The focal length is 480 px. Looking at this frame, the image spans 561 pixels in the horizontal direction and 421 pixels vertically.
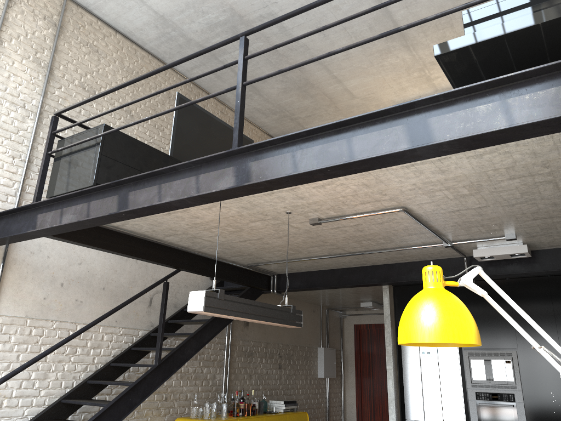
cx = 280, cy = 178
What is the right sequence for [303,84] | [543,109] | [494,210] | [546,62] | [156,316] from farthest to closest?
[303,84], [156,316], [494,210], [546,62], [543,109]

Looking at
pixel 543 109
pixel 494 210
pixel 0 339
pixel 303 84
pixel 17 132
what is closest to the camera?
pixel 543 109

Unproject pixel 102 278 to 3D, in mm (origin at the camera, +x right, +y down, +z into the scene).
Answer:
(-1964, 1092, 5339)

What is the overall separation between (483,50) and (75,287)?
14.8 feet

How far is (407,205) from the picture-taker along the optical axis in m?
3.55

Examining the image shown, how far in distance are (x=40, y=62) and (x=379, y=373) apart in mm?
7797

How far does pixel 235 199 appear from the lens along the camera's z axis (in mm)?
3519

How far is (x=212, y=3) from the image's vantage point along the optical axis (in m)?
5.68

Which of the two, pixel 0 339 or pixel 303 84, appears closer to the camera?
pixel 0 339

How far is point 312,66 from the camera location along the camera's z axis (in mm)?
6805

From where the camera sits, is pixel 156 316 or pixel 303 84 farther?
pixel 303 84

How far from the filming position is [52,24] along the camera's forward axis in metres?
5.39

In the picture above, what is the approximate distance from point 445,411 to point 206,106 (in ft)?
17.1

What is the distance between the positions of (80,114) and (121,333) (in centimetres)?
251

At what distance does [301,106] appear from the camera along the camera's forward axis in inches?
308

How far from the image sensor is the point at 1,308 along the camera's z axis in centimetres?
440

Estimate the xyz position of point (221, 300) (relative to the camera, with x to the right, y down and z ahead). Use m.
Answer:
(-0.35, 0.71, 2.85)

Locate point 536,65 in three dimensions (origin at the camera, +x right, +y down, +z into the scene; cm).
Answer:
(125, -56, 237)

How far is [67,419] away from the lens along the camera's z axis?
4.74m

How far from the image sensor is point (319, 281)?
589 centimetres

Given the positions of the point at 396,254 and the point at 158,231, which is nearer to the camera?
the point at 158,231

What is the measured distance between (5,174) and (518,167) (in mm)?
4423

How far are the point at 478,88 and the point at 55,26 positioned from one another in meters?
4.92
